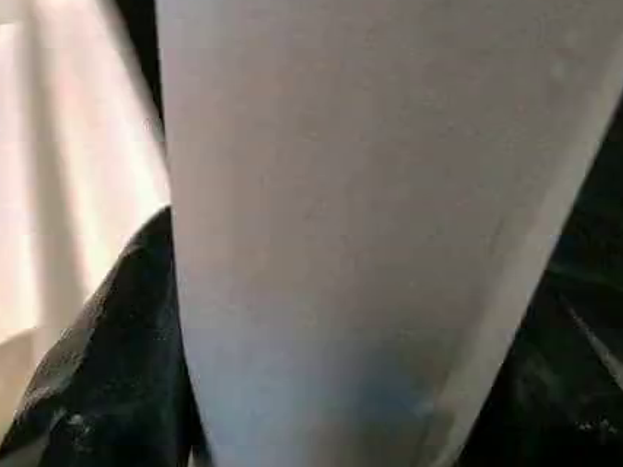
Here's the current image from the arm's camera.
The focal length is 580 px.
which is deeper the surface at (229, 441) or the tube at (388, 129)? The surface at (229, 441).
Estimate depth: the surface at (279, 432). 67 mm.
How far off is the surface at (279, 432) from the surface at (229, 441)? 8 mm.
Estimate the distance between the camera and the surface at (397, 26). 42 mm.
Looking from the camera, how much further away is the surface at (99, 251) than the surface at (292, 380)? 136 mm.
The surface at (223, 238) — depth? 56 mm.
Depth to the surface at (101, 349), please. 61 mm.
